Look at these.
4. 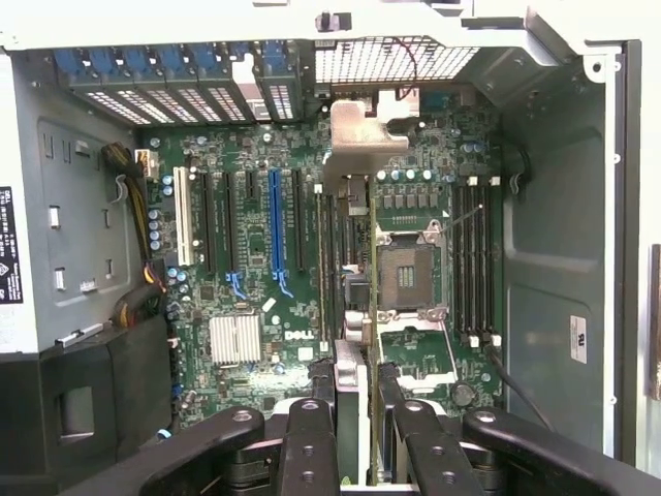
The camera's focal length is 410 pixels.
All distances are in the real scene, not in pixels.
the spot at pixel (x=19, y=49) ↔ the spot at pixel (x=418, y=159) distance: 29.0 cm.
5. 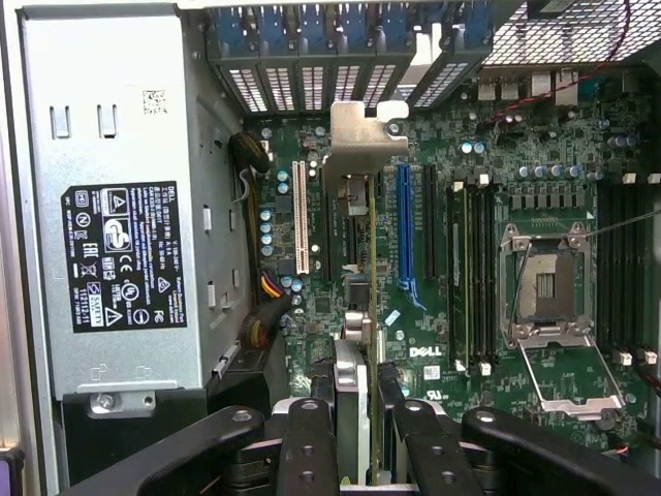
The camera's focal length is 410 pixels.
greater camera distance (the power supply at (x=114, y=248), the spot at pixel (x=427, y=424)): The power supply at (x=114, y=248).
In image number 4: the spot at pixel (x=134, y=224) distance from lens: 35.3 cm.
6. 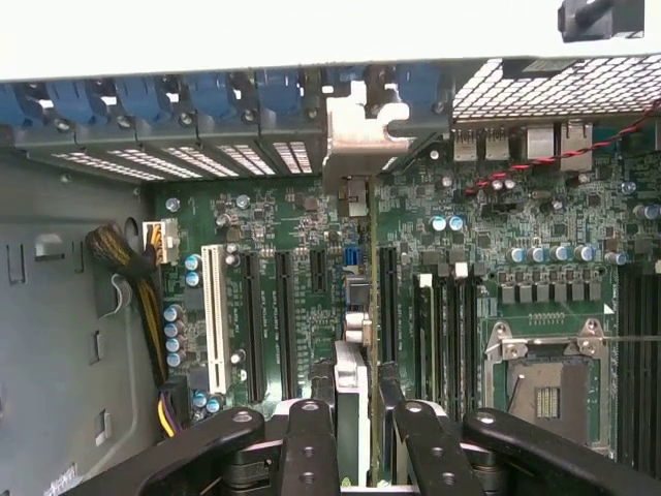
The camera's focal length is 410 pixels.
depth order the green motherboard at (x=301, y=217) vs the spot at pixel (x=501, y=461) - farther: The green motherboard at (x=301, y=217).
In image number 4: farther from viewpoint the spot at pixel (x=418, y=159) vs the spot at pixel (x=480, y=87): The spot at pixel (x=418, y=159).
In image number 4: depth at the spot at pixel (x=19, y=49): 21.1 cm.
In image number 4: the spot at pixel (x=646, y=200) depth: 22.3 cm.
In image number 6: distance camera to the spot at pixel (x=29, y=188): 14.8 cm.
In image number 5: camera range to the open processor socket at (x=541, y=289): 32.8 cm.
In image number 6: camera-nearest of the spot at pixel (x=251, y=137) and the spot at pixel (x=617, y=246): The spot at pixel (x=251, y=137).
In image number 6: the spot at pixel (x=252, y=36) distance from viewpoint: 9.0 cm.
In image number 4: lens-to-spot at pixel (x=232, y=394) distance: 37.5 cm.
